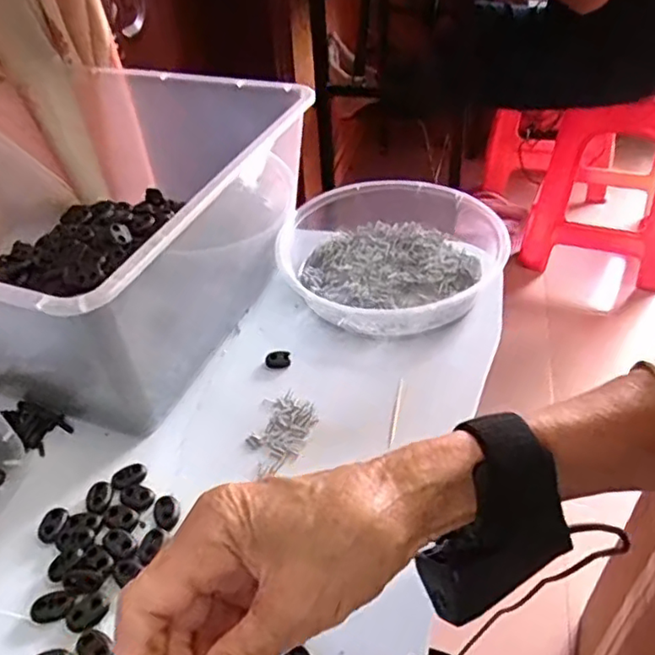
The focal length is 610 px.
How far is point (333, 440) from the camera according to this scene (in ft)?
1.330

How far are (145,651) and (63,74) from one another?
0.555 metres

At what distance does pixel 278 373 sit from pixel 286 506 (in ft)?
0.731

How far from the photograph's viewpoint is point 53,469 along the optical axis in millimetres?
397

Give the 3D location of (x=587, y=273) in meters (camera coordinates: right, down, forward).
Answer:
(0.760, -0.159, 1.783)

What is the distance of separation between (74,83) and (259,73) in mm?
1035

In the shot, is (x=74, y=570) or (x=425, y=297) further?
(x=425, y=297)

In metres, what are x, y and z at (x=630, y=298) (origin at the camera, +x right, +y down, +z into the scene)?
(0.885, -0.085, 1.782)

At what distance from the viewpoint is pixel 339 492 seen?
23.1cm

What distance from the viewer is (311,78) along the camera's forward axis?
1.582 m

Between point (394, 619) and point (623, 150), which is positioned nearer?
point (394, 619)

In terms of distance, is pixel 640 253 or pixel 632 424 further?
pixel 640 253

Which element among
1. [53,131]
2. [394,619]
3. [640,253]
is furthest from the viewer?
[640,253]

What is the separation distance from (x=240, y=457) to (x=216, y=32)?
1335 millimetres

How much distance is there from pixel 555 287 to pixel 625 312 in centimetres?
20.8

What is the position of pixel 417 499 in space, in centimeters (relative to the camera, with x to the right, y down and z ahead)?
(3.4, 6.5, 23.1)

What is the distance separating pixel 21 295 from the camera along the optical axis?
1.022 ft

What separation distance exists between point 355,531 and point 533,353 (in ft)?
4.933

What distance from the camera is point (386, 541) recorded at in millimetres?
222

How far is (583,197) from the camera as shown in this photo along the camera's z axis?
2.185 meters

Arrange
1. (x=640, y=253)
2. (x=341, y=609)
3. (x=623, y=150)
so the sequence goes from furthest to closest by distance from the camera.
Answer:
(x=623, y=150), (x=640, y=253), (x=341, y=609)

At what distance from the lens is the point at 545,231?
70.01 inches

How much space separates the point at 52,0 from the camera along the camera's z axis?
533 millimetres
